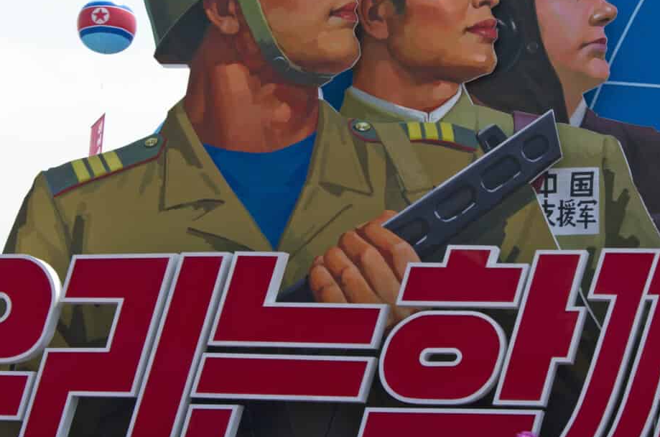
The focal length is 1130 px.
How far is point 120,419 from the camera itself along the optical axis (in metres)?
12.4

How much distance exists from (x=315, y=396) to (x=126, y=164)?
11.1 feet

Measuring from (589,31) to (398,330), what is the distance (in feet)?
12.9

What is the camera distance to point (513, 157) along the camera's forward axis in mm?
12124

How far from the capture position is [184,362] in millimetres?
12227

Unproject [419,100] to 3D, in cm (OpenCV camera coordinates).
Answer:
(99, -131, 1263)

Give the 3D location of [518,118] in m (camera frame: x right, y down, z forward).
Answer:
(2.07, -1.09, 12.35)

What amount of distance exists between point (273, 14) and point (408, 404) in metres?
4.55

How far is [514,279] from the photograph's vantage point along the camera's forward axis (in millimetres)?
11767

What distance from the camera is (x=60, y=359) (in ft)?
41.0

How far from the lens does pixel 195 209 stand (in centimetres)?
1258

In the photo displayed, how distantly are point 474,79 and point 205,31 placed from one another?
3.07m

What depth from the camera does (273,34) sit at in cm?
1273

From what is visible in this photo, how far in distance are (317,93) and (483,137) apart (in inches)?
76.4

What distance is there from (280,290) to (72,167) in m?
2.84

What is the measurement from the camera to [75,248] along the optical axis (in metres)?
12.8

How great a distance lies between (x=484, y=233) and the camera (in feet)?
39.6

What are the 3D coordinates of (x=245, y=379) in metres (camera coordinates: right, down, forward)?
(-0.88, 1.70, 12.10)
